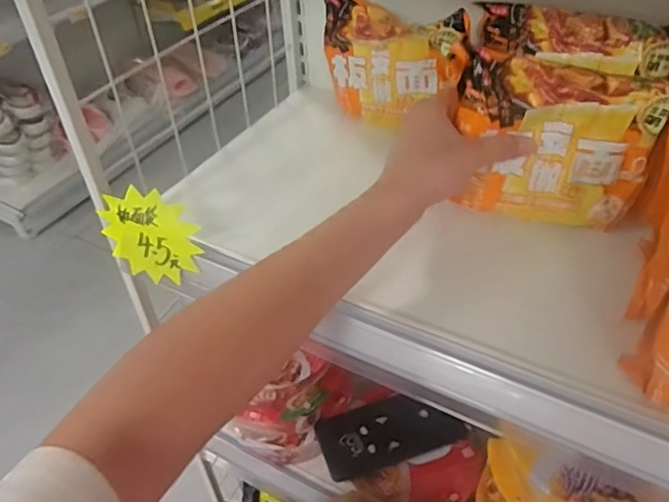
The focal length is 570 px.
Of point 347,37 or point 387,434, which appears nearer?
point 347,37

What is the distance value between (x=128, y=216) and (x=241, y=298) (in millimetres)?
203

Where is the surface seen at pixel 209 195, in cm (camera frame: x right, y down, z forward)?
(-11.9, -5.3, 54.3)

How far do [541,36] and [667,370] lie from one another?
314 millimetres

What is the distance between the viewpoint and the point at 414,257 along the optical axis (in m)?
0.459

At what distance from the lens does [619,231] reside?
0.482 metres

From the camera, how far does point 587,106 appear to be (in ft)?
1.372

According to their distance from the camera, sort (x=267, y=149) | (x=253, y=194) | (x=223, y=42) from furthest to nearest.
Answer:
(x=223, y=42), (x=267, y=149), (x=253, y=194)

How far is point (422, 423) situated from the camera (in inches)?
25.90

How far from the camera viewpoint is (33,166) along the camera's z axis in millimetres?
1869

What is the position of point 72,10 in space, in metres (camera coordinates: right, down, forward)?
(-0.795, -0.729, 1.734)

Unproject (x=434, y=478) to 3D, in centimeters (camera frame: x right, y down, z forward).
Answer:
(10.9, 24.8, 62.3)

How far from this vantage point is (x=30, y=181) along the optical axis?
190.7cm

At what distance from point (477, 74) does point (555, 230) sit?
0.159 meters

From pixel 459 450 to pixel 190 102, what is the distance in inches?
79.76

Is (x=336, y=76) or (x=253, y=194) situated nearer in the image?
(x=253, y=194)

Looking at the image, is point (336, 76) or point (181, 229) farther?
point (336, 76)

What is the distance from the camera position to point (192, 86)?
2338 millimetres

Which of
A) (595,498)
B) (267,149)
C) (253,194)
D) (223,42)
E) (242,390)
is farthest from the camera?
(223,42)

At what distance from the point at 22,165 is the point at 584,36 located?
1.829 metres

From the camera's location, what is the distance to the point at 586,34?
0.486 metres

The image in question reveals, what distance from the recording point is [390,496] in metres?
0.607

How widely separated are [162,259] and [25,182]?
5.470 feet
